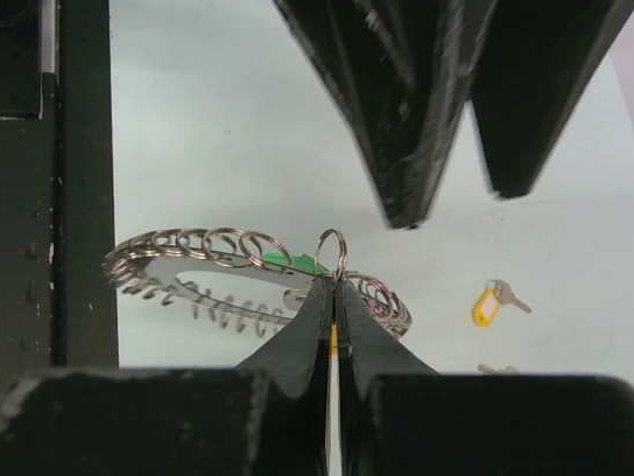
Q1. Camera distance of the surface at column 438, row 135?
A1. Roughly 0.101m

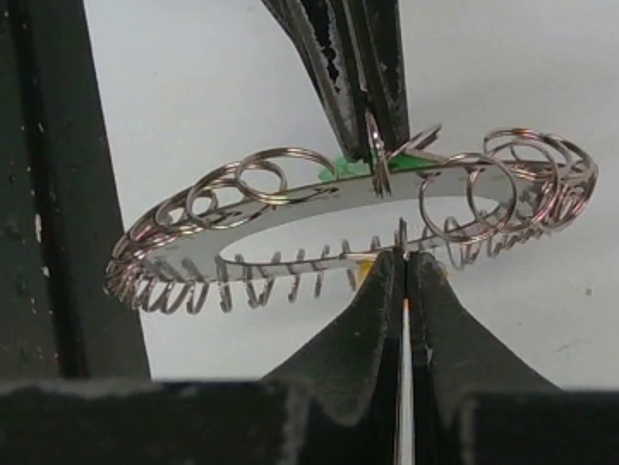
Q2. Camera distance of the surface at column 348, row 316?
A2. Roughly 0.106m

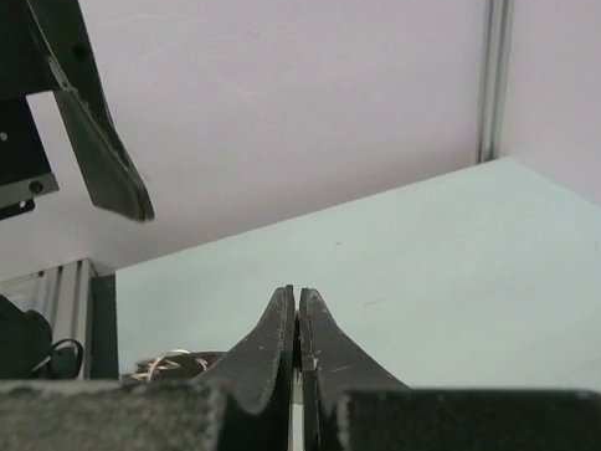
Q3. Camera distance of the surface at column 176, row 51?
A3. Roughly 0.681m

